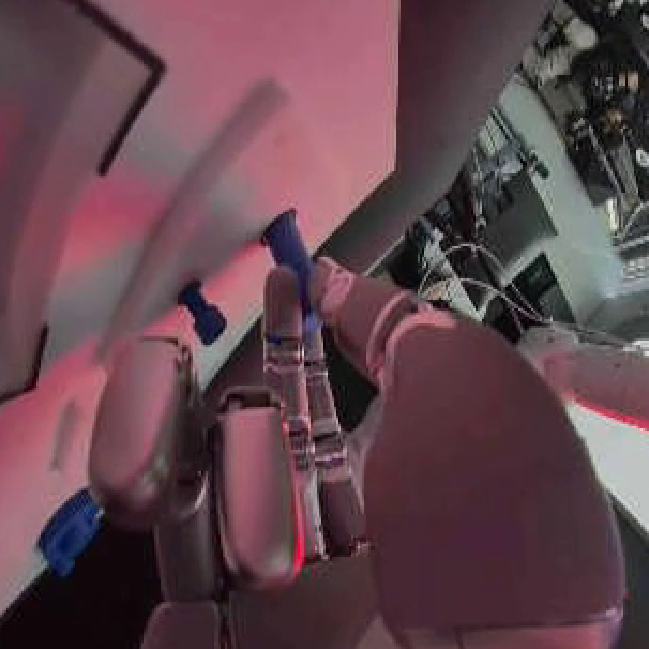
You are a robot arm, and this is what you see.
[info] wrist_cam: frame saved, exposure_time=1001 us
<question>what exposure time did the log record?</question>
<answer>1001 us</answer>
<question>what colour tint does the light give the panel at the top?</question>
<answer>pinkish red</answer>
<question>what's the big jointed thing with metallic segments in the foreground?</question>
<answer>a robot hand</answer>
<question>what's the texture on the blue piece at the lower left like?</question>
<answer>ridged</answer>
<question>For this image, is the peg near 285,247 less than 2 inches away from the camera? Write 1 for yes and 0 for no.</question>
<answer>0</answer>
